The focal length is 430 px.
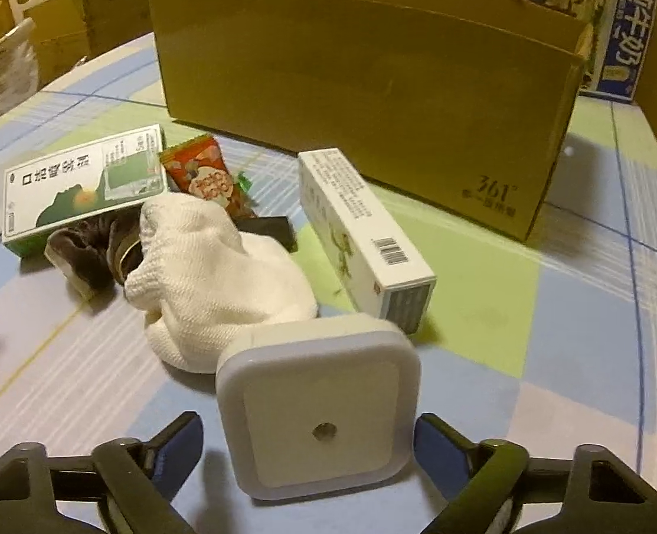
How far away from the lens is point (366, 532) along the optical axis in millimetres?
143

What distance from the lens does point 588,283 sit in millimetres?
253

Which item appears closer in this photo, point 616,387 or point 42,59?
point 616,387

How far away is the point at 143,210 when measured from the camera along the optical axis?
21.6 cm

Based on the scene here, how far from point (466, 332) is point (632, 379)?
0.105 m

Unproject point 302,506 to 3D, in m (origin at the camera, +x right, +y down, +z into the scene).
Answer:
(-0.009, 0.090, 0.150)

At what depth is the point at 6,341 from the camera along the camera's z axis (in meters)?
0.197

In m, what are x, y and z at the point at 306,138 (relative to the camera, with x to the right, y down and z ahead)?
(-0.016, -0.097, 0.324)

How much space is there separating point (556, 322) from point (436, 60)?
0.538 feet

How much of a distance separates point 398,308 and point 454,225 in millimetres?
113

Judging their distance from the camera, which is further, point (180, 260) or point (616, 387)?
point (616, 387)

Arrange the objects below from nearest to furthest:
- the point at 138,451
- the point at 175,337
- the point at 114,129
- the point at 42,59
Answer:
the point at 138,451
the point at 175,337
the point at 114,129
the point at 42,59

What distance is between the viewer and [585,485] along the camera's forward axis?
6.5cm

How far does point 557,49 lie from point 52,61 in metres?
1.412

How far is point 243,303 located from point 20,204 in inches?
6.86

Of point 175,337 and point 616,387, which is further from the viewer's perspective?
point 616,387

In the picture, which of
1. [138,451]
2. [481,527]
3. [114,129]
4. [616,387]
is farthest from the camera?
[114,129]

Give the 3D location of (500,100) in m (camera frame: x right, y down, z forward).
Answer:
(0.098, -0.096, 0.226)

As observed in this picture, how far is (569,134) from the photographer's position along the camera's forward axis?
0.414m

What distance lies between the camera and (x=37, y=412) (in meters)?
0.168

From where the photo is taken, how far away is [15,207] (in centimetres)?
22.8

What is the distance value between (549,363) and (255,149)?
0.270m

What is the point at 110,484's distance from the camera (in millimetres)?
69
